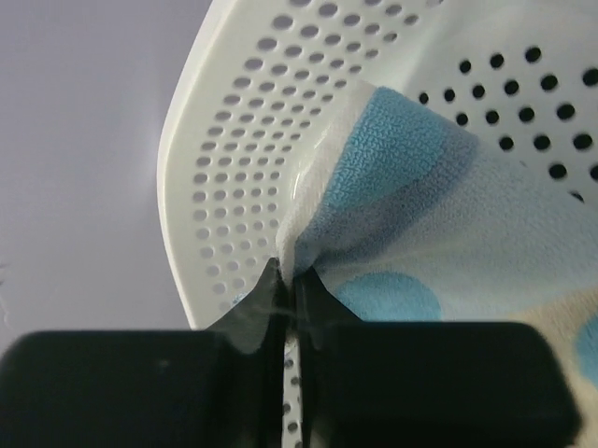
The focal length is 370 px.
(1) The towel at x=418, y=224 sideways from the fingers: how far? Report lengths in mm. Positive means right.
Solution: 46
